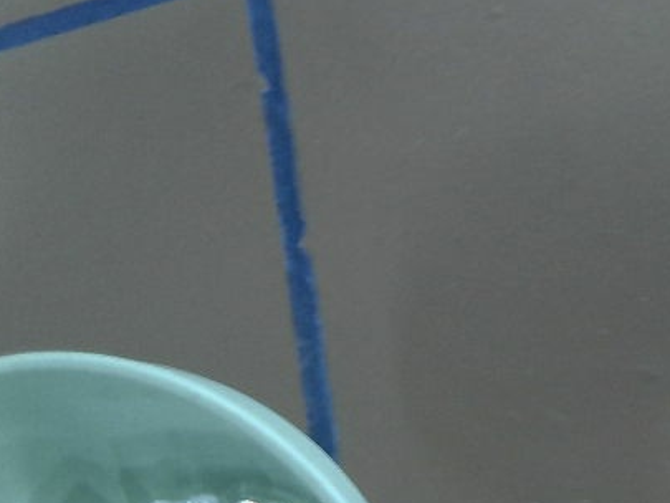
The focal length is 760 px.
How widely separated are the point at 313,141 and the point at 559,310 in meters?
0.102

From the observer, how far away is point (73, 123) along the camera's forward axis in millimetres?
297

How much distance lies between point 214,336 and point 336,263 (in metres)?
0.052

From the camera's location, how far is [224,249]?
0.906ft

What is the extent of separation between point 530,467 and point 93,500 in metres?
0.133

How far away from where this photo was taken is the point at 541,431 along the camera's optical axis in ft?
0.794

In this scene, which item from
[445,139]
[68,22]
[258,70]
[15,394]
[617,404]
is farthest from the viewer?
[68,22]

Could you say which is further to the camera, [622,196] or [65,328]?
[65,328]

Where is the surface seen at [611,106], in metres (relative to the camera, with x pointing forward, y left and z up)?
(0.243, -0.088, 0.046)

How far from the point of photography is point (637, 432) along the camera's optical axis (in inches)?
9.22

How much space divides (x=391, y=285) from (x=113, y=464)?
4.25 inches

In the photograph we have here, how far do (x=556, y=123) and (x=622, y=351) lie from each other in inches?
3.00

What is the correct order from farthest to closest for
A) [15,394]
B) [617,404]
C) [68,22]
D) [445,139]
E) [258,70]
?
[68,22]
[258,70]
[445,139]
[617,404]
[15,394]

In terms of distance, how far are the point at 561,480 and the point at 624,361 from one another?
43 mm

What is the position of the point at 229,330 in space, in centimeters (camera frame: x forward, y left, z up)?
(27.3, 3.8, -2.8)

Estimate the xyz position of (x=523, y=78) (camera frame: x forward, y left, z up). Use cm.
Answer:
(25.2, -6.2, 5.7)

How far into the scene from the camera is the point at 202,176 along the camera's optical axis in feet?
0.920

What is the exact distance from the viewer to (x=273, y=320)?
0.883ft

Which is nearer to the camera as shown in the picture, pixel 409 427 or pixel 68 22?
pixel 409 427

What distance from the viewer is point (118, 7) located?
29.5 centimetres

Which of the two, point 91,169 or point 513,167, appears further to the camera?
point 91,169

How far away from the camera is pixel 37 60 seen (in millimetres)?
303

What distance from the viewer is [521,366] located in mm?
245
